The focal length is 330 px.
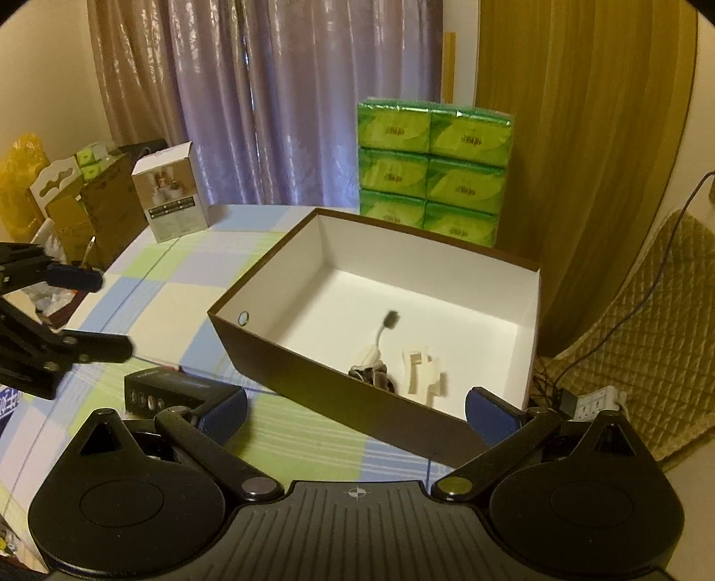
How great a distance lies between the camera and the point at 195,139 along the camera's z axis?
1432 millimetres

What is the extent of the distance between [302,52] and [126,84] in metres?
1.089

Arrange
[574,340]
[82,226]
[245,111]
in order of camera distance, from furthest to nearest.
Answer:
[245,111] > [82,226] > [574,340]

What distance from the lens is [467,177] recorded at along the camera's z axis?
50.6 cm

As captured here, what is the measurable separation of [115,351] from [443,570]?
0.682ft

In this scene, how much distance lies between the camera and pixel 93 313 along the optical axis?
528 millimetres

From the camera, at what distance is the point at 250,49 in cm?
107.0

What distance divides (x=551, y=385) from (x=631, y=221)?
0.456 meters

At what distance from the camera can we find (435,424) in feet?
0.913

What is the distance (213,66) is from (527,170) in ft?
4.701

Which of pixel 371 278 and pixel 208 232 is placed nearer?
pixel 371 278

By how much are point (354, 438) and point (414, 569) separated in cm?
35.1

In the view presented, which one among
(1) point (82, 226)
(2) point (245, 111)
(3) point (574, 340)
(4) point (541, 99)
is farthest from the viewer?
(2) point (245, 111)

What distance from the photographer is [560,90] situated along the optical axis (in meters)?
0.432

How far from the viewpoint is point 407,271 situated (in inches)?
19.76

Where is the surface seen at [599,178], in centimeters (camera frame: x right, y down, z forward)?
(52.0, -27.9, 53.2)

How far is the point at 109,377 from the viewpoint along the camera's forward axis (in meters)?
0.429

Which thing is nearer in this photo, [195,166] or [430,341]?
[430,341]

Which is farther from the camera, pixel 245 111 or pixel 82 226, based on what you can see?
pixel 245 111

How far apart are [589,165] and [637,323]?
36.0 cm

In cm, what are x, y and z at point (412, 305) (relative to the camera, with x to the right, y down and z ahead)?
(8.6, -0.6, 50.7)

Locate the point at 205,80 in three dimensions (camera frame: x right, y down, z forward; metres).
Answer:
(-0.714, -1.090, 1.195)

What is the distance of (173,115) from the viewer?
1296 mm
